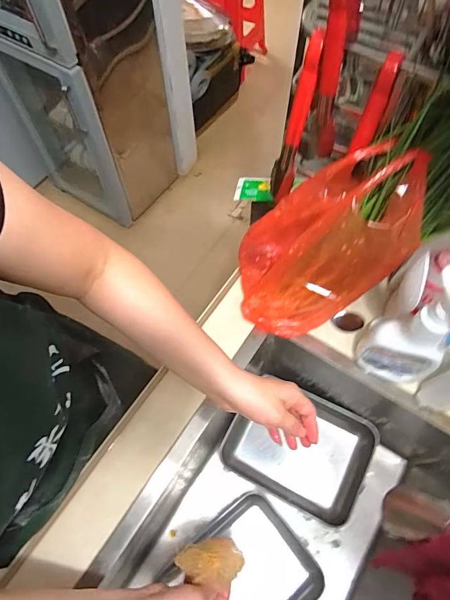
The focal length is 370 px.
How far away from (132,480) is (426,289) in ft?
1.616

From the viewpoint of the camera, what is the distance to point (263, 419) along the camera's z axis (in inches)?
15.81

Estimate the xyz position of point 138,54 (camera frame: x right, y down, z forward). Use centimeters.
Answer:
(-38.2, -107.6, 171.5)

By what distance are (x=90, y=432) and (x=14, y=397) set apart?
0.229m

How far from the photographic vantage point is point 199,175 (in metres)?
1.902

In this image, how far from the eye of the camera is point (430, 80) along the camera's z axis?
420 millimetres

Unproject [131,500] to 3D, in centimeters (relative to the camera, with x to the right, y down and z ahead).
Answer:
(-13.1, 28.2, 49.5)

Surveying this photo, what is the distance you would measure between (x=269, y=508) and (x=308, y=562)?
103 millimetres

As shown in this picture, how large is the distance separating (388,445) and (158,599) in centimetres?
49.9

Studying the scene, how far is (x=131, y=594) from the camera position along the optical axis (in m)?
0.415

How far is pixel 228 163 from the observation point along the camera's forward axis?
1.961 m

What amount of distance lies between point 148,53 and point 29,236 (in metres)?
1.712

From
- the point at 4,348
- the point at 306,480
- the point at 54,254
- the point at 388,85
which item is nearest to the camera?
the point at 4,348

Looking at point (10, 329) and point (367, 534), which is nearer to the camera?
point (10, 329)

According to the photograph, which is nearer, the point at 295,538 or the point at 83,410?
the point at 83,410

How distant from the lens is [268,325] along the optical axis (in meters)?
0.602

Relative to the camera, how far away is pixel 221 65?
5.904ft

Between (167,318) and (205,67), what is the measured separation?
171.6 cm

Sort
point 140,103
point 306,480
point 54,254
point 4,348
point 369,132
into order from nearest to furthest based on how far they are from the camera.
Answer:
1. point 4,348
2. point 54,254
3. point 369,132
4. point 306,480
5. point 140,103

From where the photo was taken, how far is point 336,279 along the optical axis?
52.4cm

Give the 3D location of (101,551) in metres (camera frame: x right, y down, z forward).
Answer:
(-0.169, 0.345, 0.477)

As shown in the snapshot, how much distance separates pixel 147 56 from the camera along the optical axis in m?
1.679

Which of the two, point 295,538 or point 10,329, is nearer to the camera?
point 10,329
